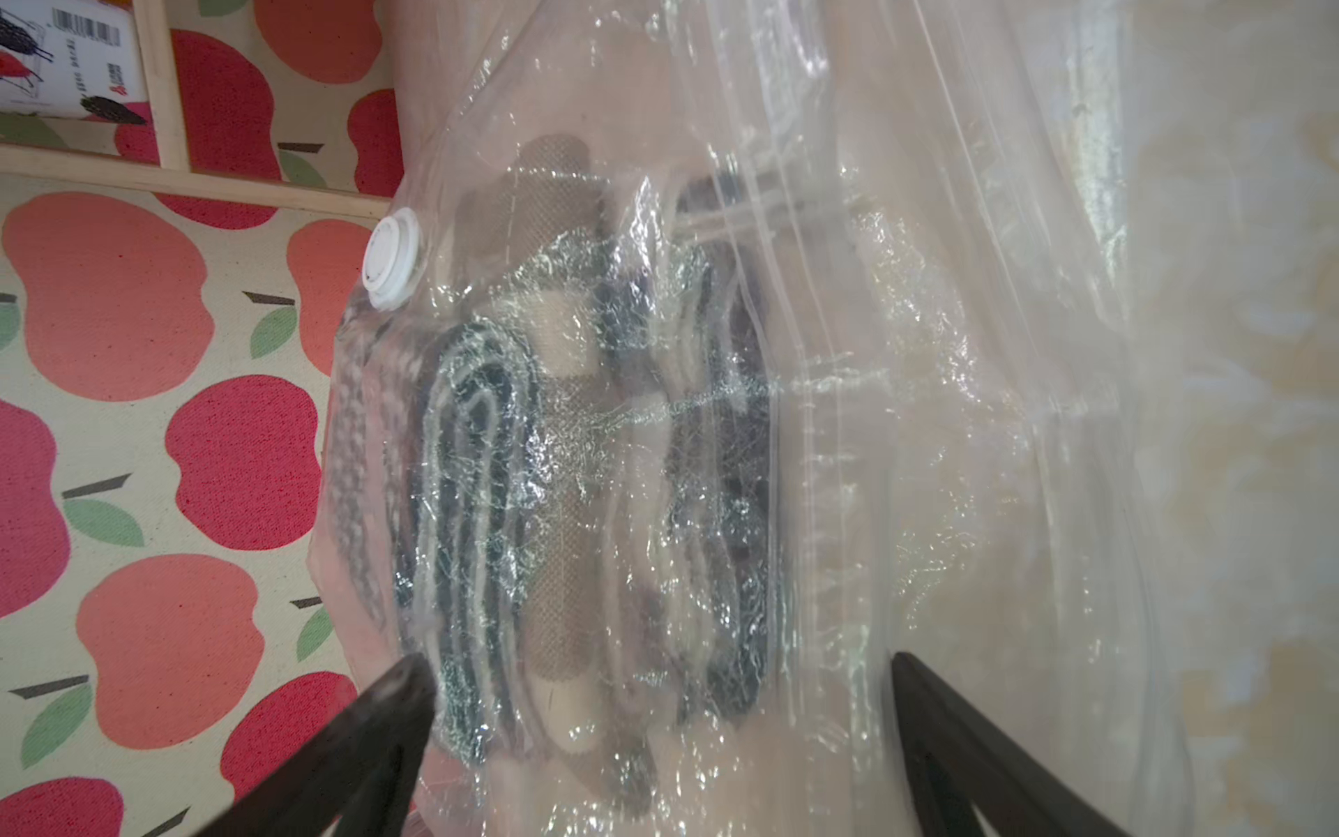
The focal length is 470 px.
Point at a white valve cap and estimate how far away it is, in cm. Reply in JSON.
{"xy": [393, 259], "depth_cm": 21.5}
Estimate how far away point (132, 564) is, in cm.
46.7
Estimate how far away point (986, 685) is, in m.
0.18
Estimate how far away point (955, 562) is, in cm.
18.3
